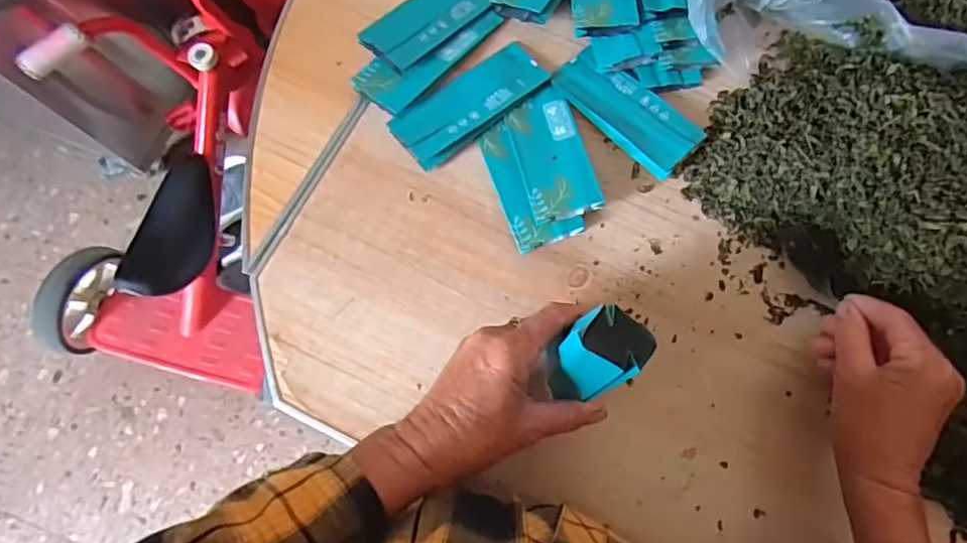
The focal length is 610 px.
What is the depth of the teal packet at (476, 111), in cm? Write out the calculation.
Edges: (404, 149), (537, 61)
Actual span ~ 13.2 cm
Span in pixels = sqrt((537 - 404)**2 + (149 - 61)**2) = 159 px
Distance = focal length * actual span / span in pixels = 610 * 13.2 / 159 = 50.6 cm
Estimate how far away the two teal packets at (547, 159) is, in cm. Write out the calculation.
Edges: (521, 102), (571, 236)
Actual span ~ 11.5 cm
Span in pixels = sqrt((571 - 521)**2 + (236 - 102)**2) = 143 px
Distance = focal length * actual span / span in pixels = 610 * 11.5 / 143 = 49.1 cm
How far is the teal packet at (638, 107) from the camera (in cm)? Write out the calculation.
Edges: (569, 62), (684, 159)
Actual span ~ 12.6 cm
Span in pixels = sqrt((684 - 569)**2 + (159 - 62)**2) = 150 px
Distance = focal length * actual span / span in pixels = 610 * 12.6 / 150 = 51.2 cm
